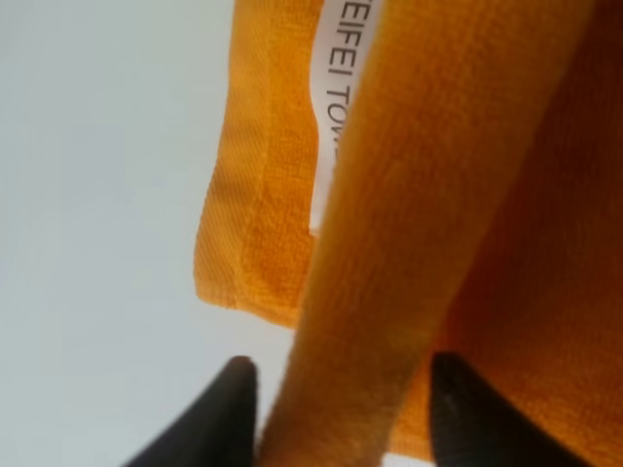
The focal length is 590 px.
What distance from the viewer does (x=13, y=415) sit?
0.942 ft

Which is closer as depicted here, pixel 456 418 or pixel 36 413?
pixel 456 418

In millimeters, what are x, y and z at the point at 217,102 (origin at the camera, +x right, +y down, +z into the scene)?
(-35, -47, 207)

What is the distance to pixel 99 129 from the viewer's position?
231 mm

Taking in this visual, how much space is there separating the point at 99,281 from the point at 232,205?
0.085 metres

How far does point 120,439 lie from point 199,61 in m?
0.158

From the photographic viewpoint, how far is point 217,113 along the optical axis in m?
0.208

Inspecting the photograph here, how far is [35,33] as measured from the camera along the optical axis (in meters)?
0.243

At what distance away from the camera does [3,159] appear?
263 mm

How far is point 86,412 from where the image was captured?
0.854ft

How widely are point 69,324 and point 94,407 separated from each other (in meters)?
0.037

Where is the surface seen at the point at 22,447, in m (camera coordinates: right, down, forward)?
(-0.141, 0.101, 0.286)

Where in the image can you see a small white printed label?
(336, 107)

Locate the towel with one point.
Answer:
(505, 243)

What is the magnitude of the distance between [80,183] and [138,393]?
89 mm

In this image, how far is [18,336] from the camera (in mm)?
275

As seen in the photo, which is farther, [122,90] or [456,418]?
[122,90]

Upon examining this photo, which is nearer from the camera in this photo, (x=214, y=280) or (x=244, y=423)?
(x=244, y=423)

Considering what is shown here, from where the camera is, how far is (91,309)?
0.249 metres
